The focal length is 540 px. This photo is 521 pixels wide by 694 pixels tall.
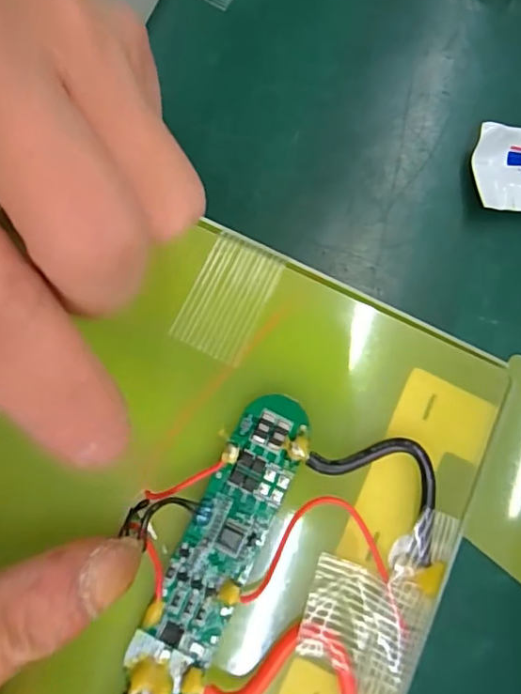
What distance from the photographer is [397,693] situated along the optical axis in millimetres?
142

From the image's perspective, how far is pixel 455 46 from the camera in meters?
0.209

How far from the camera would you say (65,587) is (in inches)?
5.11

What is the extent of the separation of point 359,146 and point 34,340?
0.534 feet

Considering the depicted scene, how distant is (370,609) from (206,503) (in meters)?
0.045

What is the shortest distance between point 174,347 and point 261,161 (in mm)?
107

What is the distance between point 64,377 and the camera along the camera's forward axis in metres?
0.105

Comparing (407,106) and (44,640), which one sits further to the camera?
(407,106)

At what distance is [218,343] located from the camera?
14.5cm

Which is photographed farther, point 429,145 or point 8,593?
point 429,145

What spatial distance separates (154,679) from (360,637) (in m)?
0.046

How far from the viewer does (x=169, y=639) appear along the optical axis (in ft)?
0.471

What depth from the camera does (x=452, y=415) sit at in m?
0.141

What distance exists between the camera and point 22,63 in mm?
83

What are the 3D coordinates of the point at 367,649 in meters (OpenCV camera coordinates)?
(0.026, 0.065, 0.142)

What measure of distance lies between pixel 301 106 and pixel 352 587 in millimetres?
174

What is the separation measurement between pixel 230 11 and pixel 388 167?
0.102 meters

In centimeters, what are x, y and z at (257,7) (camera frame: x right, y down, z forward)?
(-0.3, -15.5, 21.8)

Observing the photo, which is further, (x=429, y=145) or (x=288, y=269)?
(x=429, y=145)

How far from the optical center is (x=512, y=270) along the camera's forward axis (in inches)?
8.14

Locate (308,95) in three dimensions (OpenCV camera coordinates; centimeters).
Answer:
(2.1, -11.1, 21.6)
